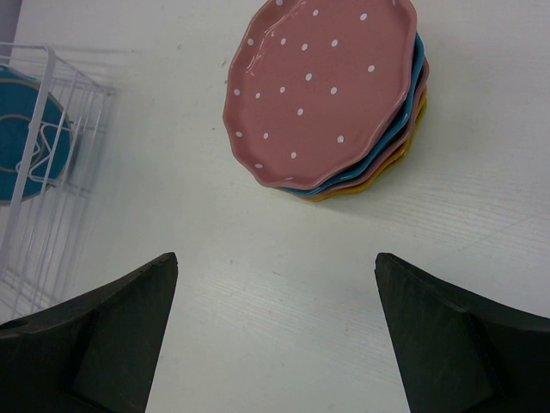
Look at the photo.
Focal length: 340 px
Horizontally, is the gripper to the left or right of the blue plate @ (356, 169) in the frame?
Left.

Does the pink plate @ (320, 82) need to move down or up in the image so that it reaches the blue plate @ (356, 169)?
Down.

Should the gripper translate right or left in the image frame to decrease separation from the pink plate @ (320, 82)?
Right.

